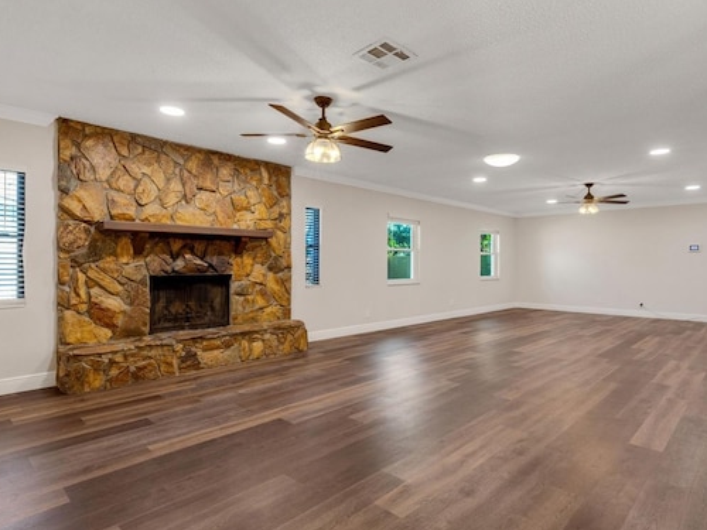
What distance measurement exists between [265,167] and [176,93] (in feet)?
7.47

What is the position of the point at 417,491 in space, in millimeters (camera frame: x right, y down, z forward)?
(348, 1197, 2190)

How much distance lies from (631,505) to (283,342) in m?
4.16

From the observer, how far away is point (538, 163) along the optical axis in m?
5.35

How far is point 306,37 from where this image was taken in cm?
256

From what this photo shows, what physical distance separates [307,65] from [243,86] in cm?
67

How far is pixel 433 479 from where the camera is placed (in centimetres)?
230

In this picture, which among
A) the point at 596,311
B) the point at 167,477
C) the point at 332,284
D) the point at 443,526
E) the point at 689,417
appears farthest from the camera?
the point at 596,311

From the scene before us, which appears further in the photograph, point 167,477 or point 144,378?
point 144,378

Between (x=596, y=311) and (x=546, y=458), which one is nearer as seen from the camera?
(x=546, y=458)

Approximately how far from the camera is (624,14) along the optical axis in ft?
7.06

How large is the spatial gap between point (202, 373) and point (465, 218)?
656 centimetres

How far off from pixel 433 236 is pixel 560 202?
2.96 m

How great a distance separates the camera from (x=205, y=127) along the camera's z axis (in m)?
4.42

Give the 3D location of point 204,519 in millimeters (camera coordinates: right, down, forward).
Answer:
(-694, 1200, 2034)

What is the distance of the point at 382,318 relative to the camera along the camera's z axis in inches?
291

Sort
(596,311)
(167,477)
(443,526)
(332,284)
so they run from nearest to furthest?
(443,526)
(167,477)
(332,284)
(596,311)

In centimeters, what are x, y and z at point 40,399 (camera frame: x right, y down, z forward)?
(-273, 118, 390)

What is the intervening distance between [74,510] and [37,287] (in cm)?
284

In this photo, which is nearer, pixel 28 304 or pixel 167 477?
pixel 167 477

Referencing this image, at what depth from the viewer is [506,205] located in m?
9.29

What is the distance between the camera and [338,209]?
21.9ft

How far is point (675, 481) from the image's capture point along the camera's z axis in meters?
2.17
